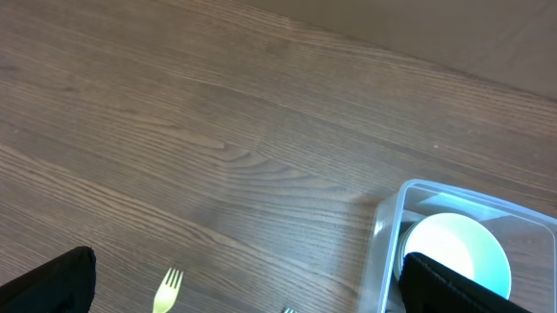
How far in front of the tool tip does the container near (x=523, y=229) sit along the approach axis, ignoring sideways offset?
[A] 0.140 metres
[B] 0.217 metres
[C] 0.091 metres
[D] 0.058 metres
B
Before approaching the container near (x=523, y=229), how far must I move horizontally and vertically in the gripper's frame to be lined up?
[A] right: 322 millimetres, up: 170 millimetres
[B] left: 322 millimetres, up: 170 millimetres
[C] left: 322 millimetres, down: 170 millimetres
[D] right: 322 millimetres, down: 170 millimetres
D
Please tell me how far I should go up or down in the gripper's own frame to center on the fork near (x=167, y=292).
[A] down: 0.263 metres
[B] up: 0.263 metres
A
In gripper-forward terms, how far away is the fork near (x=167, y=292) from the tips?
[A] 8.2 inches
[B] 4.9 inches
A
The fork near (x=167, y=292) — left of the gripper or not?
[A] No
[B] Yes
B
